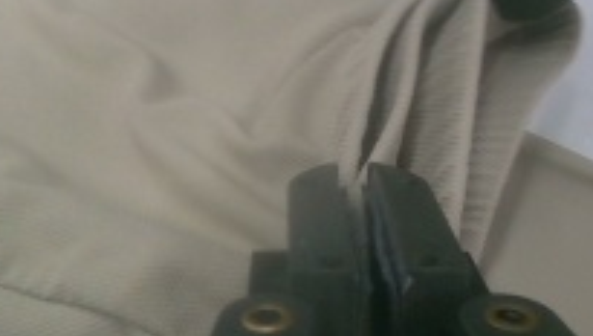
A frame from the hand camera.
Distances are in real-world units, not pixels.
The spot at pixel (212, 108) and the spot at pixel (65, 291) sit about 0.07 m from each other.
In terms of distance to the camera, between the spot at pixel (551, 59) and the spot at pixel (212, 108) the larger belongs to the spot at pixel (212, 108).
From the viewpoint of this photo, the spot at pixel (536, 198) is 0.20 m away.
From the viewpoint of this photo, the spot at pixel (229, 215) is 0.18 m away.
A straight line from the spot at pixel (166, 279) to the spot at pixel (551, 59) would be 0.12 m long.
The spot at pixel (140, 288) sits 0.15 m from the camera.
